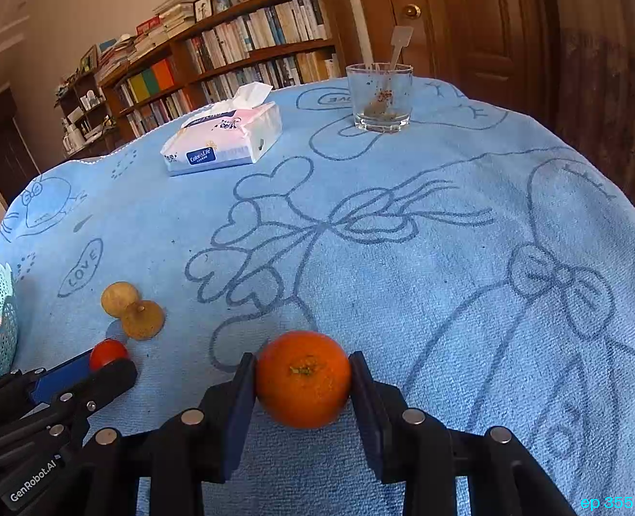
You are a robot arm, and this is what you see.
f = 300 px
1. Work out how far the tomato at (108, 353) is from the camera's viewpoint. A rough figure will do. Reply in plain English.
0.13 m.
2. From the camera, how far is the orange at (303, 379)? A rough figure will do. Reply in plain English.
0.10 m from the camera.
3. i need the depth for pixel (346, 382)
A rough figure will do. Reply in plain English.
0.10 m.
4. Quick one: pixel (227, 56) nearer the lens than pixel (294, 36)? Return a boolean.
False
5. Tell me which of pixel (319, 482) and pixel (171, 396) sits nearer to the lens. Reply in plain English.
Closer: pixel (319, 482)
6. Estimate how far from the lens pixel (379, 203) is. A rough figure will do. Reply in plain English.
0.21 m.
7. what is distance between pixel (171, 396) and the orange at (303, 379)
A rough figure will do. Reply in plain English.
approx 0.09 m
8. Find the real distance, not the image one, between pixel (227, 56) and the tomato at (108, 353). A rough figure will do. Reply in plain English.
Estimated: 1.47 m.
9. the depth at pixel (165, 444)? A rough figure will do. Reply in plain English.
Roughly 0.06 m from the viewpoint.
